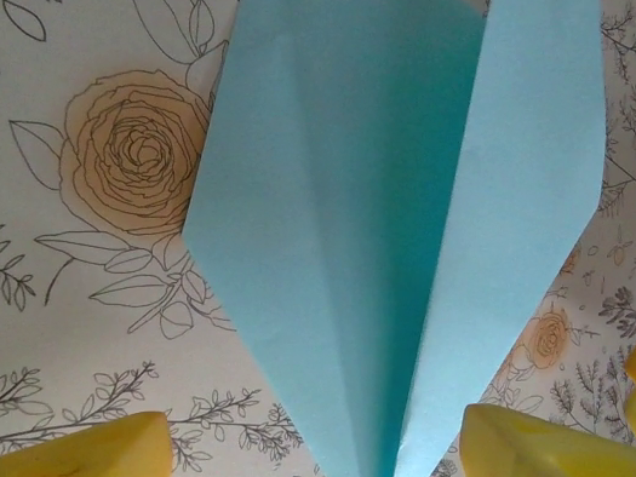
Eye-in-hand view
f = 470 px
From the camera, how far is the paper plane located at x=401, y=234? about 14.4 centimeters
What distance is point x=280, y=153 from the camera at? about 12.9 centimeters
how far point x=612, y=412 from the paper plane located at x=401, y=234 about 20.0 centimeters
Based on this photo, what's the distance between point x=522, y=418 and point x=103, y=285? about 9.4 centimeters
